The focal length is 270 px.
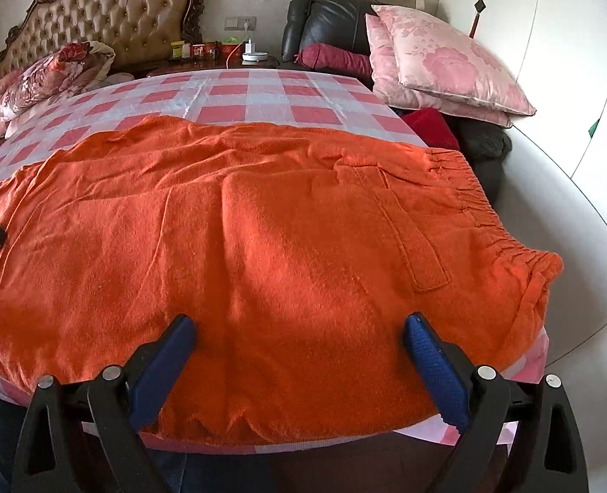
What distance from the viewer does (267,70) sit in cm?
46.2

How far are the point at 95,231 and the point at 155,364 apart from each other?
117mm

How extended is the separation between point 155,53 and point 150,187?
1522 mm

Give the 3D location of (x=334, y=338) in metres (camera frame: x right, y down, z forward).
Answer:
(0.013, 0.038, 0.106)

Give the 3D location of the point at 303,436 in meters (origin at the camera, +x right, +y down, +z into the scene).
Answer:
(0.000, 0.071, 0.082)

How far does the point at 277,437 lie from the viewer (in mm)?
81

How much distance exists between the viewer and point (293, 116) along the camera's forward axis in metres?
0.293

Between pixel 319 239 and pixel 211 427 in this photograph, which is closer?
pixel 211 427

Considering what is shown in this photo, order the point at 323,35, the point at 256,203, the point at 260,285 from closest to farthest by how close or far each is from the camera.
the point at 260,285
the point at 256,203
the point at 323,35

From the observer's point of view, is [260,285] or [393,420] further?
[260,285]

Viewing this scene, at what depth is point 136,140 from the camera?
209 mm

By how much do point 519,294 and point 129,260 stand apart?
22.6 centimetres

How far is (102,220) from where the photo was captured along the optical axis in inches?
5.56

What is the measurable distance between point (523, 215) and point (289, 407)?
0.982 meters

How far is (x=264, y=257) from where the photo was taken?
0.409 feet

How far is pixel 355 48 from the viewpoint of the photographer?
886 millimetres

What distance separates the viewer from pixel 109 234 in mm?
135

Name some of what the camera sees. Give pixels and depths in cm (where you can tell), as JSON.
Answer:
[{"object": "black armchair", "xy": [329, 22], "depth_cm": 84.5}, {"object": "tufted headboard", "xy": [112, 13]}, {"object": "red-and-white checked cloth", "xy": [255, 100], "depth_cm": 32.1}]
